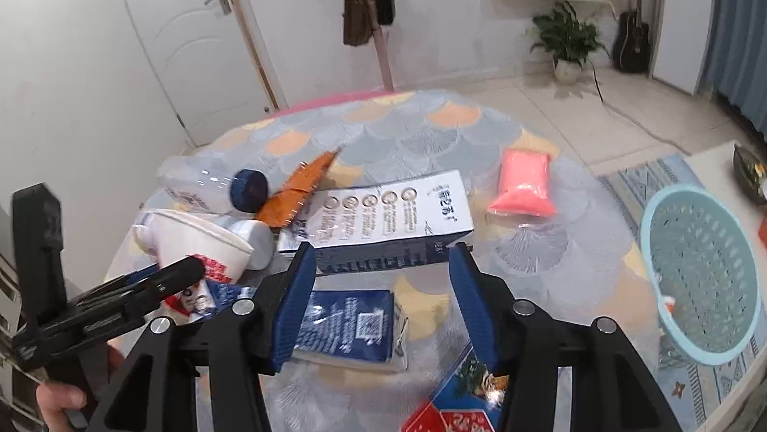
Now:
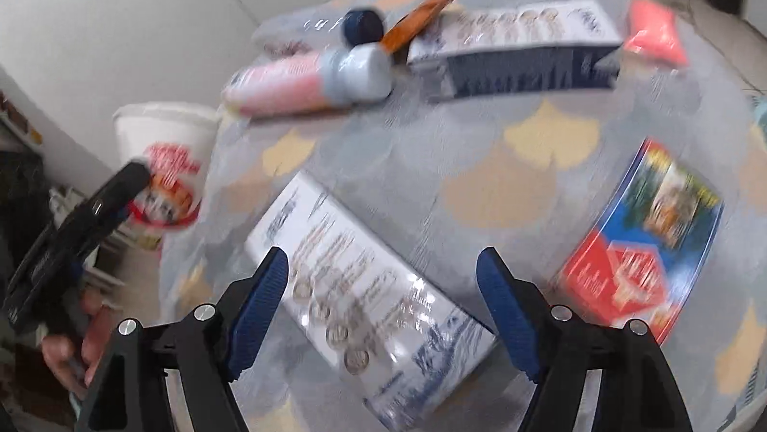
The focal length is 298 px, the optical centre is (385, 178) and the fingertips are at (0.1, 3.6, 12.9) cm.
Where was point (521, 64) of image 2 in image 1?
[376, 251]
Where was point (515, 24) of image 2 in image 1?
[374, 209]
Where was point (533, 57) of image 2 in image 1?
[386, 246]
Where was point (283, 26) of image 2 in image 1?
[184, 168]
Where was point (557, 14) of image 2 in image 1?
[415, 195]
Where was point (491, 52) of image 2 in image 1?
[347, 245]
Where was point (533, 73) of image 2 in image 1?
[388, 256]
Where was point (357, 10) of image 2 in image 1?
[244, 171]
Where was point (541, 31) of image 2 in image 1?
[397, 219]
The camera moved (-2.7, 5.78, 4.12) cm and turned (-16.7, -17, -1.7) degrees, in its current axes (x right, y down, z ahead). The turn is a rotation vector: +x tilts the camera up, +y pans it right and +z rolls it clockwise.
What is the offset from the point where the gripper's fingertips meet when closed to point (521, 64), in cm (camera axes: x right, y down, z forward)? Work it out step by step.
Same point in image 1: (376, 251)
Lens distortion: too large to triangulate
Depth by eye ≈ 14.8 cm
Right of the camera ≈ 7.7 cm
Down from the camera ≈ -6.5 cm
From the fingertips = (right, down, depth) − fingertips = (7.7, -6.5, 14.8) − (0.1, 3.6, 12.9) = (7.6, -10.1, 1.9) cm
Between the fingers? no
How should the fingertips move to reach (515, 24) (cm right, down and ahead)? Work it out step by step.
Same point in image 1: (374, 209)
Lens distortion: too large to triangulate
Depth by eye ≈ 15.1 cm
Right of the camera ≈ 7.9 cm
Down from the camera ≈ -9.3 cm
From the fingertips = (right, down, depth) − fingertips = (7.9, -9.3, 15.1) − (0.1, 3.6, 12.9) = (7.8, -12.9, 2.2) cm
Between the fingers? no
